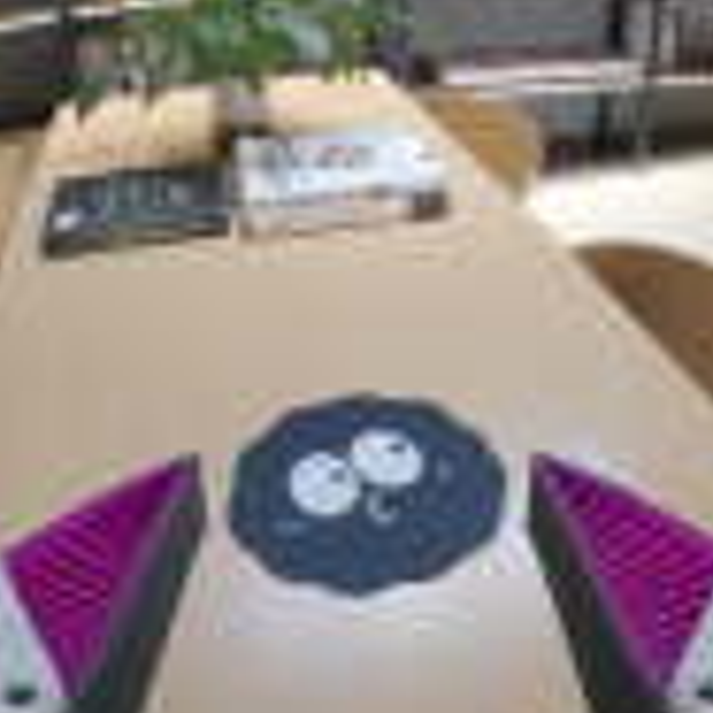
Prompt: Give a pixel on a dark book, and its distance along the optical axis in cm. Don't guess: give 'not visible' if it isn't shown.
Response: column 141, row 203, 84.4 centimetres

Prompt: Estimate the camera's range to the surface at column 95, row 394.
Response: ~60.7 centimetres

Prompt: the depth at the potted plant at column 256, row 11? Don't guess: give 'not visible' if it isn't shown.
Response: ~82.7 centimetres

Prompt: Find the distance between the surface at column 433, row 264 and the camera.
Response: ~78.5 centimetres

